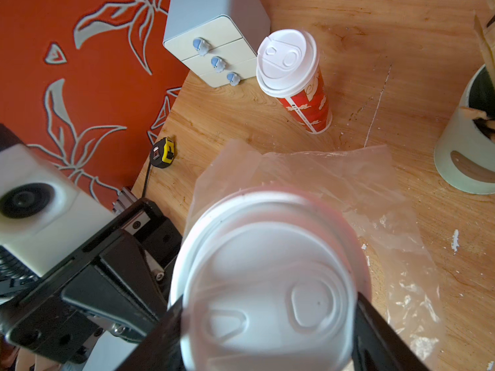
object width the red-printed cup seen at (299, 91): 85 mm
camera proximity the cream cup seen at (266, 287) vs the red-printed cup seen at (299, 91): The cream cup
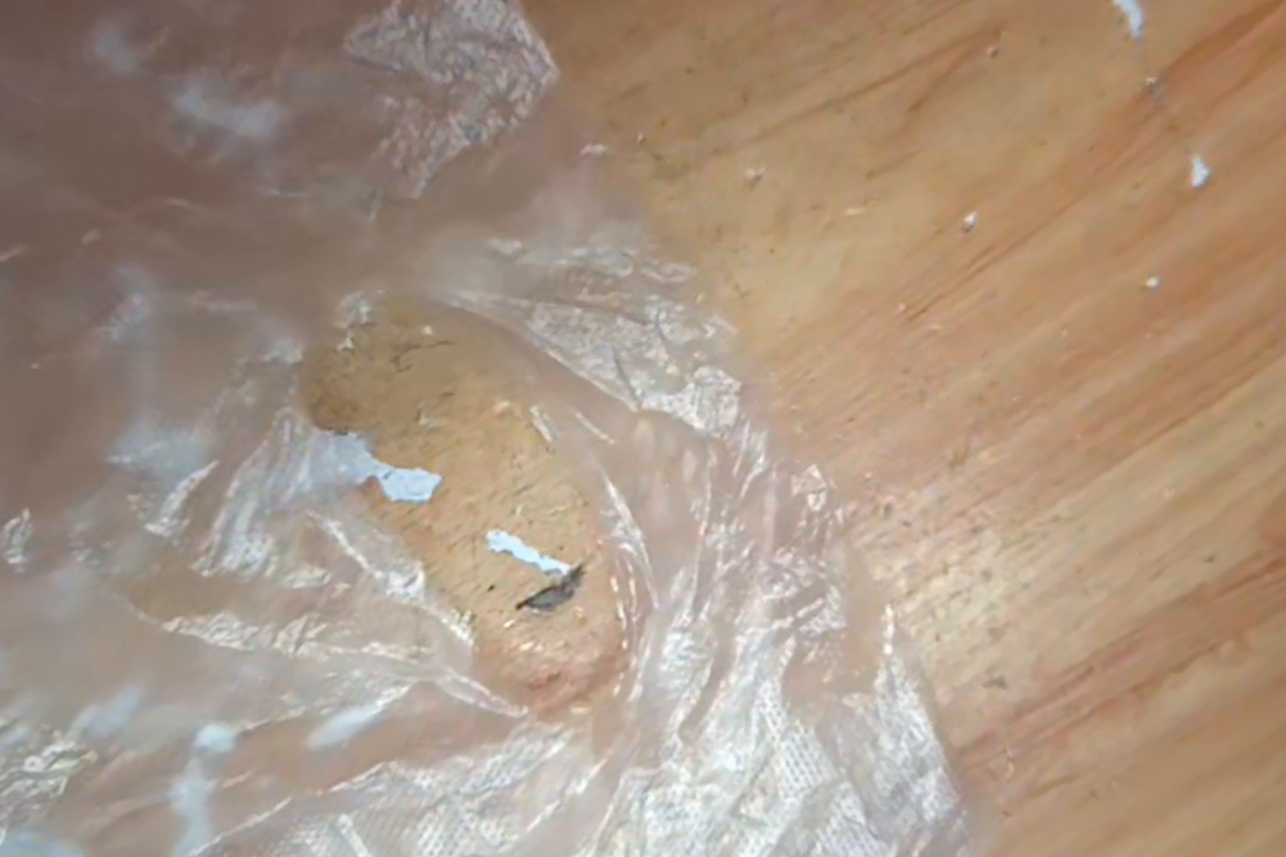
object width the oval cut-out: 35 mm
